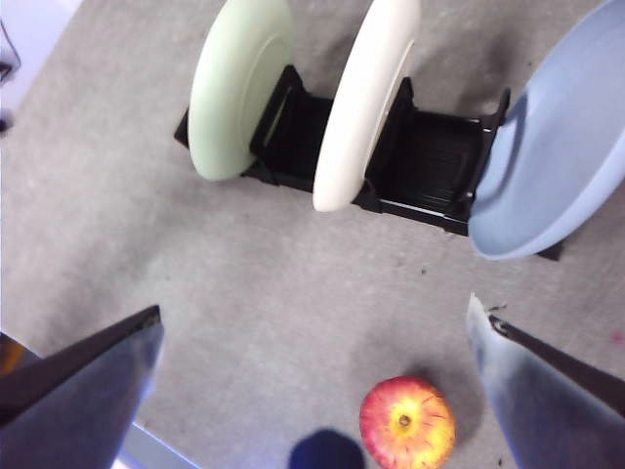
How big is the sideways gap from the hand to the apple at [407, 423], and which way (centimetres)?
right by 1.3 cm
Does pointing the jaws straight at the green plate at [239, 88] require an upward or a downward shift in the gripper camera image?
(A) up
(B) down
A
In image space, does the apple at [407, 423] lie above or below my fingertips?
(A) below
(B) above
A
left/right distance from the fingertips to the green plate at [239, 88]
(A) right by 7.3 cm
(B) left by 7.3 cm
B
